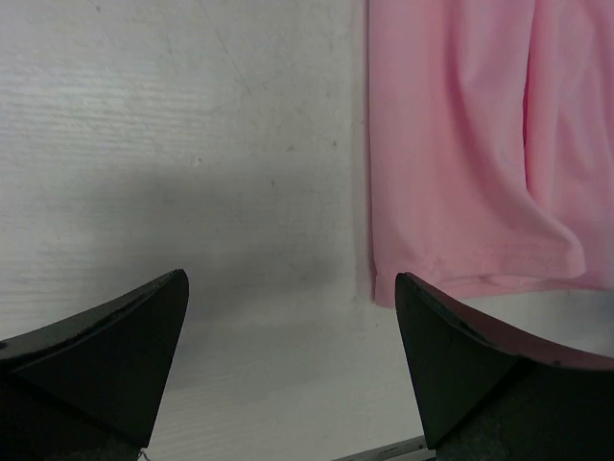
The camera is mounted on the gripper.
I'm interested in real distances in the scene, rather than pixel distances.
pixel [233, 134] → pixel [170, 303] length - 0.09 m
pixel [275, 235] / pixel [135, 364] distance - 0.10 m
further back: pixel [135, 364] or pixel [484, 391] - pixel [135, 364]
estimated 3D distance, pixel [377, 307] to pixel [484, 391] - 0.15 m
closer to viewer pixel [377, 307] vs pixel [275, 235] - pixel [275, 235]
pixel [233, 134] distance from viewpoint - 0.18 m
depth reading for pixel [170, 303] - 0.13 m
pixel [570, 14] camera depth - 0.24 m
